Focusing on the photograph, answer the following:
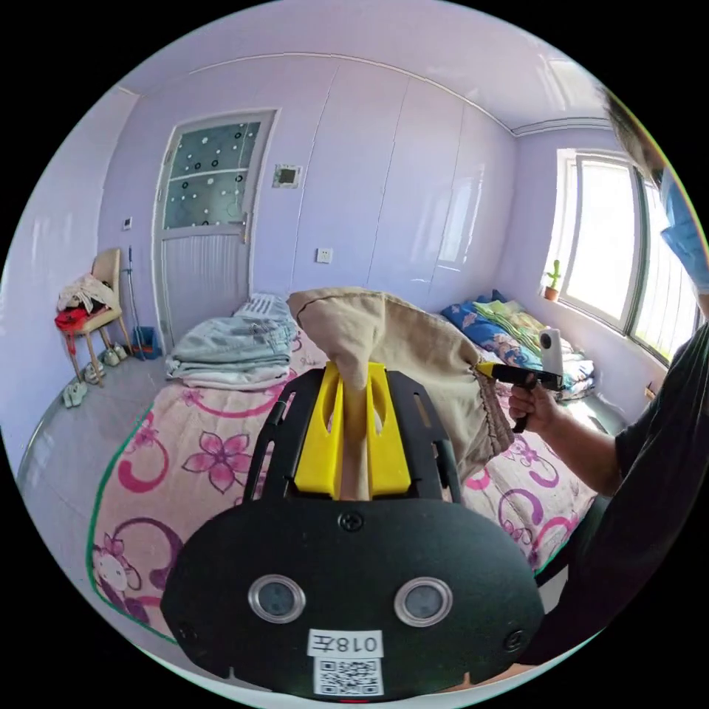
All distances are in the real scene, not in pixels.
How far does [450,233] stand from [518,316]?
3.085 feet

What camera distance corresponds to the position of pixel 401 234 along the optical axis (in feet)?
4.952

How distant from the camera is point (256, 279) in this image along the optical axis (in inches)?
58.45

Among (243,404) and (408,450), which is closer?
(408,450)

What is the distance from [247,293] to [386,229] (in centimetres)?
124.5

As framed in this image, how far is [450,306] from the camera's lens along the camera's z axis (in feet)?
5.959

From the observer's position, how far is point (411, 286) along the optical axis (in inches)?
69.20

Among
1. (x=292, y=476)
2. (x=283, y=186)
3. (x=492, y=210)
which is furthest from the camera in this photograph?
(x=492, y=210)

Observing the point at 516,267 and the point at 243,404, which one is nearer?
the point at 243,404

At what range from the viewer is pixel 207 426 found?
407 millimetres

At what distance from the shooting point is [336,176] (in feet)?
3.868

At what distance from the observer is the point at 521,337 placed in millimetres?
1160

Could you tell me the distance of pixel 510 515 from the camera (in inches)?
12.33

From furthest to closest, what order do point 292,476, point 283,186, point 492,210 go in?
point 492,210
point 283,186
point 292,476

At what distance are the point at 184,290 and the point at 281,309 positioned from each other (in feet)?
3.484

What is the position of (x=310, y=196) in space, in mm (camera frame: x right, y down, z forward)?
(-346, -1220, 1233)

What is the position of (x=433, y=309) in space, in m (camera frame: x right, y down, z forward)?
(0.752, -0.505, 1.915)

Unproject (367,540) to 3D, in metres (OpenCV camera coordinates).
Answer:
(0.003, 0.046, 0.041)

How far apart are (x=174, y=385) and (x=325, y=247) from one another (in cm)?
141.0

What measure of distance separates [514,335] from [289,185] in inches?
76.70

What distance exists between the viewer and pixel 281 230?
1.331 metres

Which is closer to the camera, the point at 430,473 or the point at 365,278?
the point at 430,473
